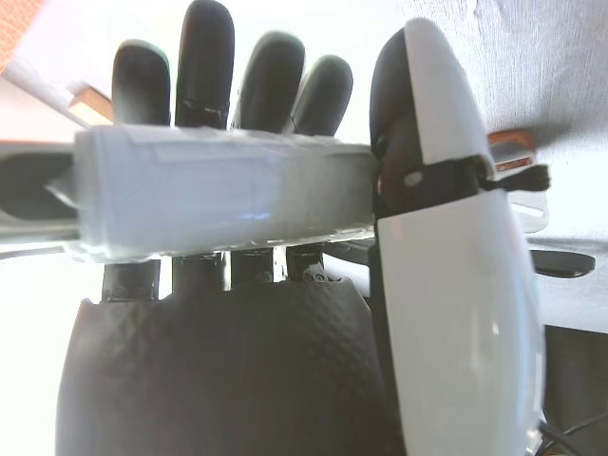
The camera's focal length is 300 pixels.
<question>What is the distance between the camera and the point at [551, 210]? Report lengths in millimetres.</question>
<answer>219 millimetres.</answer>
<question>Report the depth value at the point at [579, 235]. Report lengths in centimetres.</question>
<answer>23.8 centimetres.</answer>
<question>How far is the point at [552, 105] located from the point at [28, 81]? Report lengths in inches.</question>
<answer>14.3 inches.</answer>
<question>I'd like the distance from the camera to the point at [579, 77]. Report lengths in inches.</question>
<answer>4.9 inches.</answer>
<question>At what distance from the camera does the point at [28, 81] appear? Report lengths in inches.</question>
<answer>9.1 inches.</answer>
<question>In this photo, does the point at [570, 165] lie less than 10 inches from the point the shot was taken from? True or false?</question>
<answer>True.</answer>
